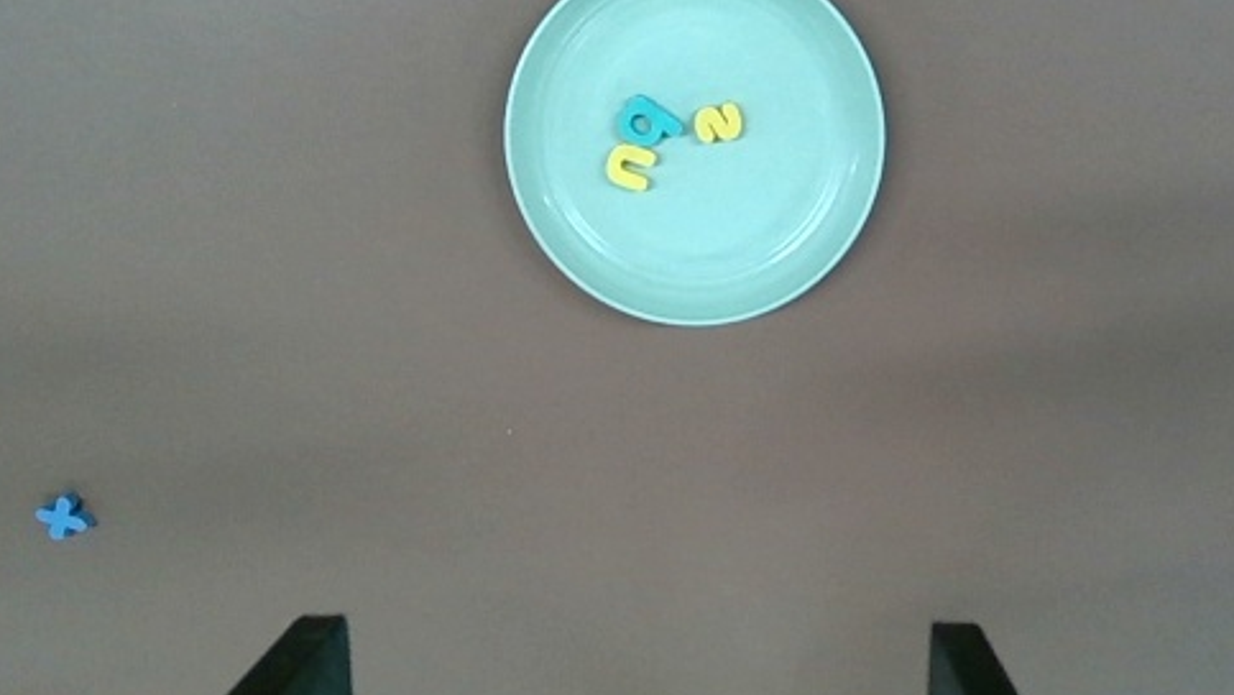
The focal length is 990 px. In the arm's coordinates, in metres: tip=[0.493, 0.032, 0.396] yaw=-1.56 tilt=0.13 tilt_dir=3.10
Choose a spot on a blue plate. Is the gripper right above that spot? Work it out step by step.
Blue plate: at (739, 223)
Where the gripper would land: (691, 218)
Error right in the image ≈ 0.027 m
Error up in the image ≈ -0.002 m
Image right, in the arm's axes = (cos(yaw), sin(yaw)) = (cos(-1.56), sin(-1.56)) = (0.011, -1.000)
Image up, in the arm's axes = (-sin(yaw), cos(yaw)) = (1.000, 0.011)
Move = error right · image right + error up · image up = 0.027 · (0.011, -1.000) + (-0.002) · (1.000, 0.011) = (-0.002, -0.027) m
Target = tip + move = (0.493, 0.032) + (-0.002, -0.027) = (0.491, 0.005) m
Length of the move = √((-0.002)² + (-0.027)²) = 0.027 m
Lined up (within 0.02 m)? 0.027 ≥ 0.02, so no
